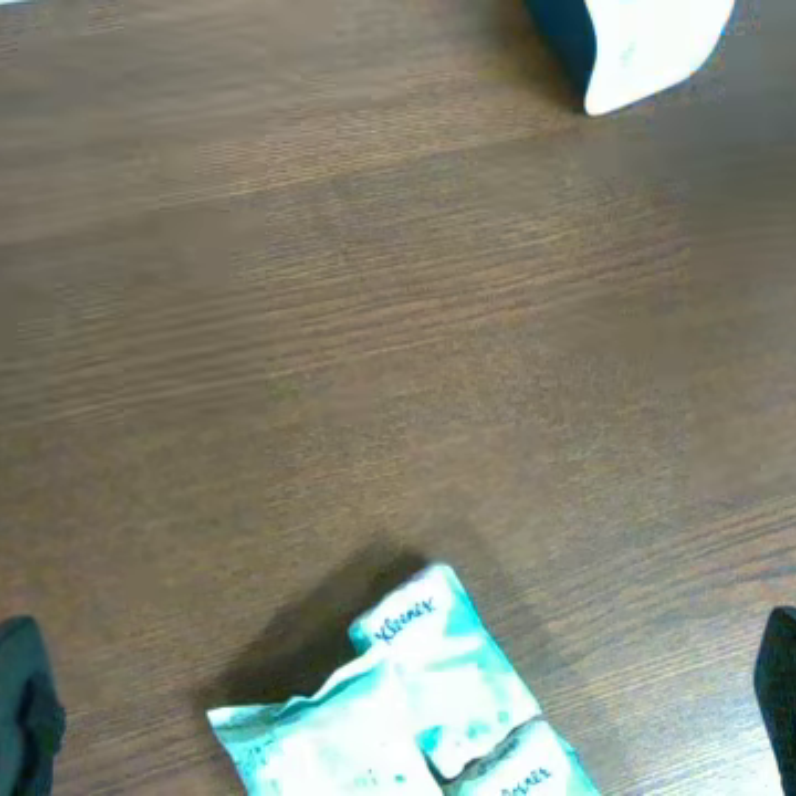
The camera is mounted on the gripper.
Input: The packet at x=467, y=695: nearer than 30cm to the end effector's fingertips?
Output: yep
